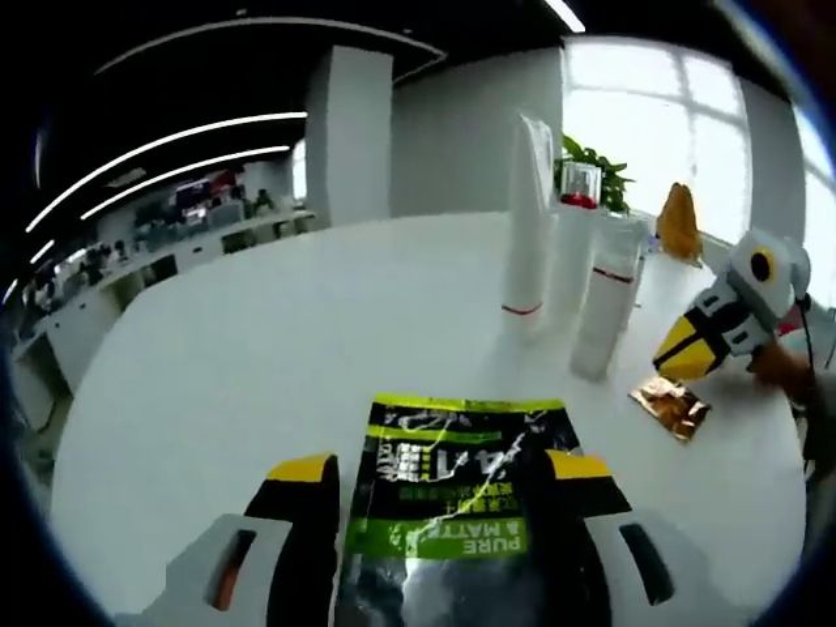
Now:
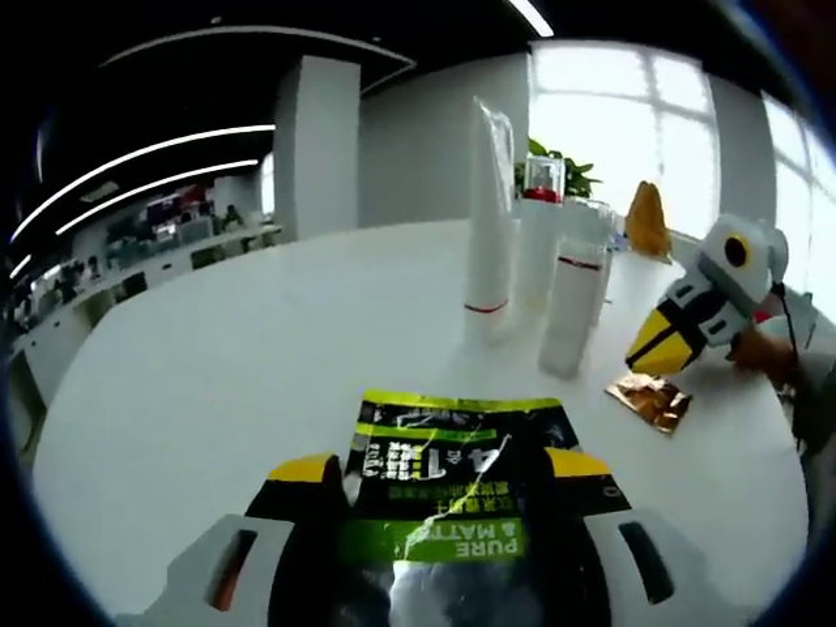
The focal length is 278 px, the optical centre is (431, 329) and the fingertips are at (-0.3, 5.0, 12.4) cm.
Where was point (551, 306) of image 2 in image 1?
[585, 307]
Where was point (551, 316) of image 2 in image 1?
[584, 317]
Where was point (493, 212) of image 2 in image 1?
[531, 217]
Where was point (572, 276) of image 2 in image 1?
[605, 286]
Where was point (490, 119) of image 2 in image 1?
[531, 129]
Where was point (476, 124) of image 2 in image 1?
[516, 133]
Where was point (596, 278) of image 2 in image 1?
[627, 290]
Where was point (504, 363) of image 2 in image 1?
[537, 364]
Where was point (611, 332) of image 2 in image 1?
[640, 335]
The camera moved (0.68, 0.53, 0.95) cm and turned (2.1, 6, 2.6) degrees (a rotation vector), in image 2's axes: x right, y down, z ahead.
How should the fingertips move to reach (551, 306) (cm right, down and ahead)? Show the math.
In image 1: (585, 307)
Lens distortion: too large to triangulate
Depth by eye ≈ 17.0 cm
Right of the camera ≈ 7.9 cm
Down from the camera ≈ -1.5 cm
From the fingertips = (right, down, depth) - fingertips = (7.9, -1.5, 17.0) - (-0.3, 5.0, 12.4) = (8.2, -6.5, 4.6) cm
Between the fingers? no
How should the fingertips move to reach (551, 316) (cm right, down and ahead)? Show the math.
In image 1: (584, 317)
Lens distortion: too large to triangulate
Depth by eye ≈ 17.2 cm
Right of the camera ≈ 8.0 cm
Down from the camera ≈ -0.9 cm
From the fingertips = (right, down, depth) - fingertips = (8.0, -0.9, 17.2) - (-0.3, 5.0, 12.4) = (8.3, -5.9, 4.8) cm
Between the fingers? no
